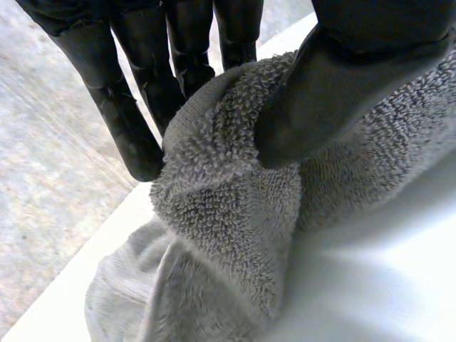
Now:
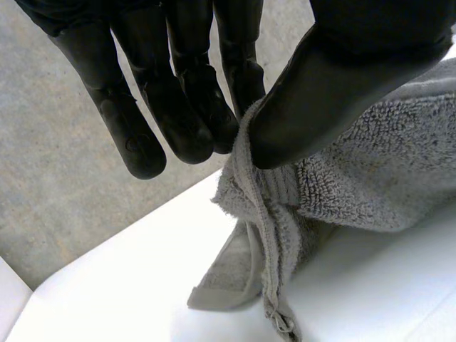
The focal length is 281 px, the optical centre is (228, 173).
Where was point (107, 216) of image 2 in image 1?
out of view
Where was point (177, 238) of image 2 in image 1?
[53, 332]
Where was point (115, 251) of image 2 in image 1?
out of view
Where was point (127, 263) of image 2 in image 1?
out of view
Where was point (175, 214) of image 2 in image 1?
[58, 296]
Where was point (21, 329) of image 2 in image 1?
out of view
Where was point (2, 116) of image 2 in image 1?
out of view
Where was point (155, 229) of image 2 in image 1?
[35, 326]
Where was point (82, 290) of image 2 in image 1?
out of view
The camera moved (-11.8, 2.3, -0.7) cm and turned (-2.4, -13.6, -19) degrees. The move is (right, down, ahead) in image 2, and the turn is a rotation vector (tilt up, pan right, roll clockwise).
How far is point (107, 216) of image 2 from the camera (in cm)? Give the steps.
Same point in image 1: out of view, so can't triangulate
Estimated depth ≈ 61.0 cm
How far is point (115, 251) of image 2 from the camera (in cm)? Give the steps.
Same point in image 1: out of view, so can't triangulate
Estimated depth ≈ 52.3 cm
